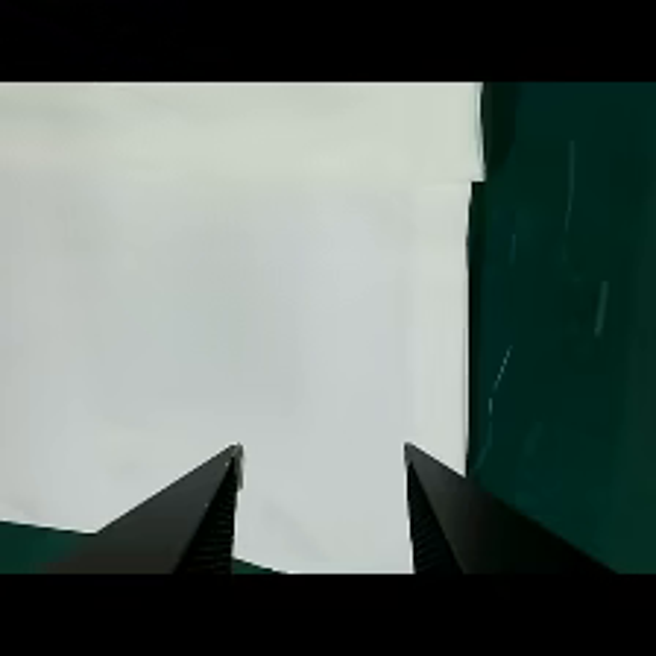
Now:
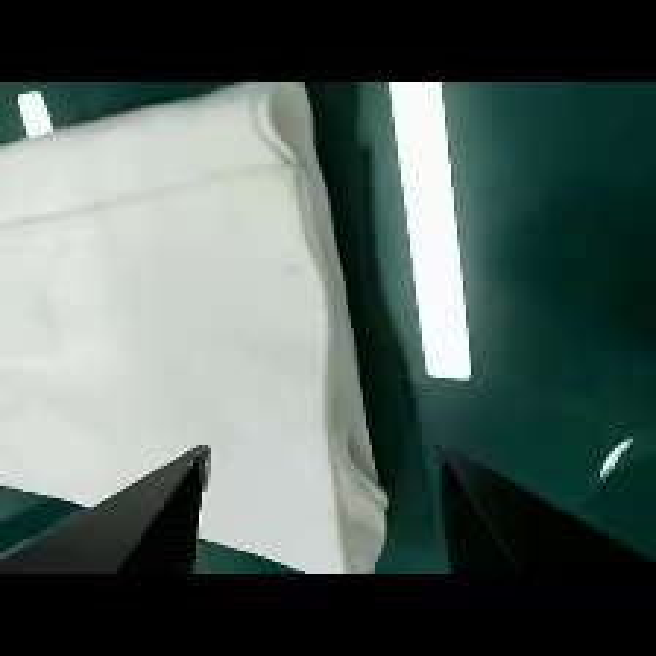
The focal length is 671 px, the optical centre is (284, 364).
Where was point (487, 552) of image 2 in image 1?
on the gripper
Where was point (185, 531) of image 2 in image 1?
on the gripper
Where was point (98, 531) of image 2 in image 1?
on the gripper
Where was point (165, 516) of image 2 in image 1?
on the gripper
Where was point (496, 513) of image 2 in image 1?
on the gripper
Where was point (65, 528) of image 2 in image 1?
on the gripper
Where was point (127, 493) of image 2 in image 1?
on the gripper
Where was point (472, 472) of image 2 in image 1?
on the gripper
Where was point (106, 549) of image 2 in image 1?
on the gripper
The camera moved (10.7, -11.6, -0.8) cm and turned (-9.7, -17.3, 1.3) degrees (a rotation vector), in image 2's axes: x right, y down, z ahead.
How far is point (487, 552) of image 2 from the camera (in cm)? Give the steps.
Match in image 1: it moves with the camera, so can't triangulate
Estimated depth ≈ 13.7 cm
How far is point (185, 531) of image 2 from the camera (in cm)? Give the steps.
Match in image 1: it moves with the camera, so can't triangulate
Estimated depth ≈ 15.1 cm
